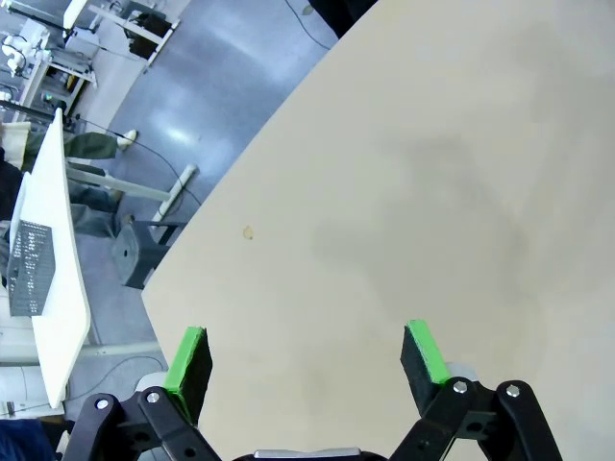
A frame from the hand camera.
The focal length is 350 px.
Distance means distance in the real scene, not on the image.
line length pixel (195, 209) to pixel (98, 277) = 127.6 centimeters
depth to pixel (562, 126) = 25.4 centimeters
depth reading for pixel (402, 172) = 34.2 centimeters
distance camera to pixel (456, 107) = 31.6 centimeters
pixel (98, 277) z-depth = 246.1 centimeters
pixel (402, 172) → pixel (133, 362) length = 229.1 centimeters
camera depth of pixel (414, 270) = 32.1 centimeters
